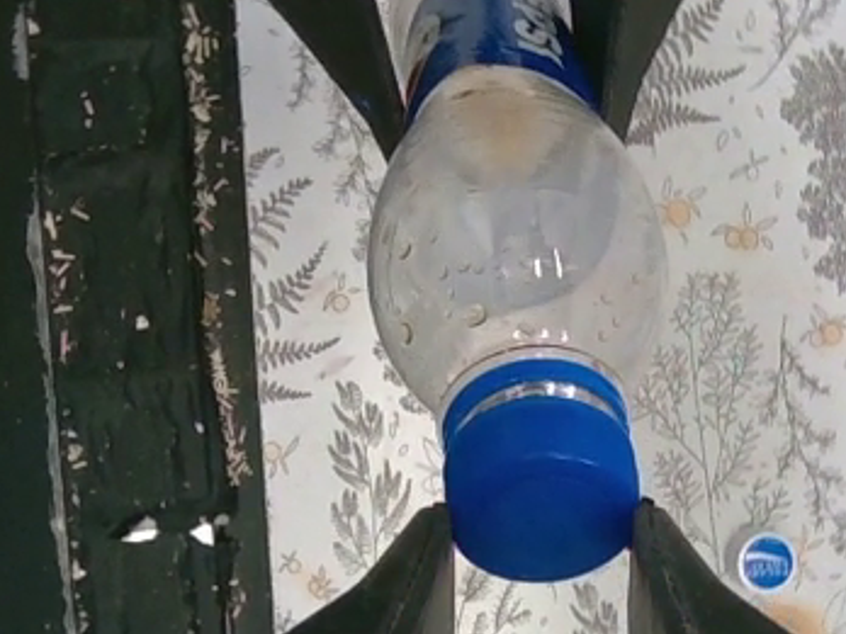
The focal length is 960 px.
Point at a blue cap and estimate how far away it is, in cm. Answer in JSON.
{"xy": [543, 491], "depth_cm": 14.1}
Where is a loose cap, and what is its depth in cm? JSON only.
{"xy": [766, 564], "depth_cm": 44.3}
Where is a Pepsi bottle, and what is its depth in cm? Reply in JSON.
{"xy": [511, 246], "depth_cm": 17.3}
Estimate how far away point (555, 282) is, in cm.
17.4
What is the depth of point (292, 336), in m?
0.426
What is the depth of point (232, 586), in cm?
42.9
